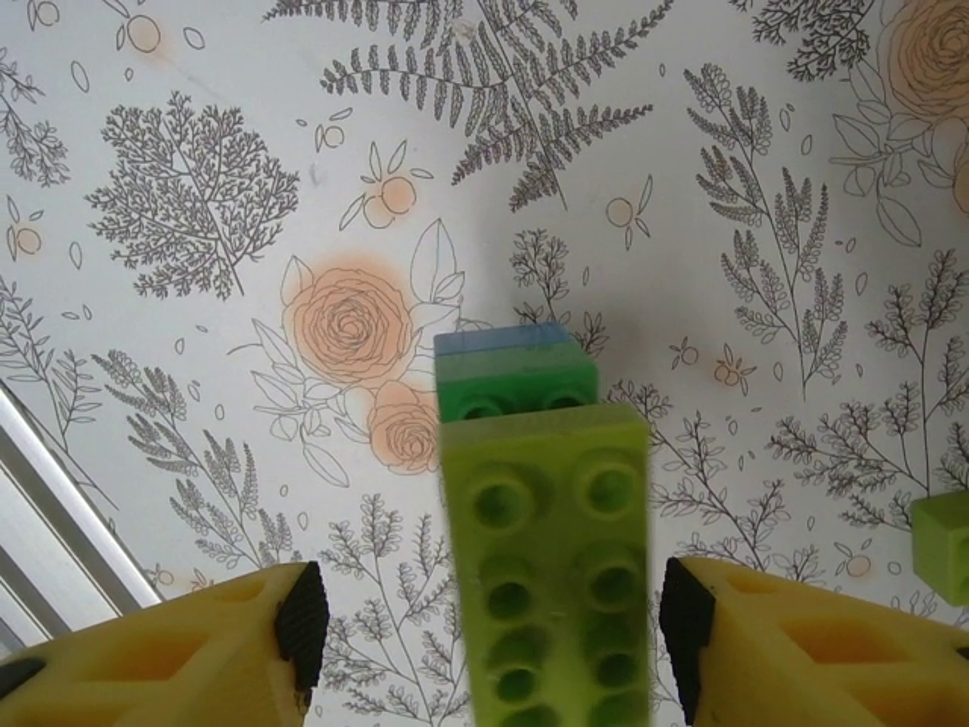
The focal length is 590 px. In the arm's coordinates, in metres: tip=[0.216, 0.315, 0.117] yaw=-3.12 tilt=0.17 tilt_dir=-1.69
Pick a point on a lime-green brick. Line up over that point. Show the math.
Lime-green brick: at (542, 485)
Where the gripper would land: (495, 580)
Error right in the image ≈ 0.007 m
Error up in the image ≈ 0.016 m
Image right, in the arm's axes = (cos(yaw), sin(yaw)) = (cos(-3.12), sin(-3.12)) = (-1.000, -0.022)
Image up, in the arm's axes = (-sin(yaw), cos(yaw)) = (0.022, -1.000)
Move = error right × image right + error up × image up = 0.007 × (-1.000, -0.022) + 0.016 × (0.022, -1.000) = (-0.007, -0.016) m
New position = tip + move = (0.216, 0.315) + (-0.007, -0.016) = (0.209, 0.299) m
Length of the move = √((-0.007)² + (-0.016)²) = 0.017 m
Already lined up (within 0.02 m)? 0.017 < 0.02, so yes
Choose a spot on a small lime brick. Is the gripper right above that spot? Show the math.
Small lime brick: at (940, 518)
Where the gripper would land: (495, 580)
Error right in the image ≈ 0.155 m
Error up in the image ≈ -0.046 m (as if seen from straight overhead; perspective puts the point's pixel above the landing spot)
Image right, in the arm's axes = (cos(yaw), sin(yaw)) = (cos(-3.12), sin(-3.12)) = (-1.000, -0.022)
Image up, in the arm's axes = (-sin(yaw), cos(yaw)) = (0.022, -1.000)
Move = error right × image right + error up × image up = 0.155 × (-1.000, -0.022) + (-0.046) × (0.022, -1.000) = (-0.156, 0.043) m
New position = tip + move = (0.216, 0.315) + (-0.156, 0.043) = (0.060, 0.358) m
Length of the move = √((-0.156)² + 0.043²) = 0.162 m
Lined up (within 0.02 m)? 0.162 ≥ 0.02, so no
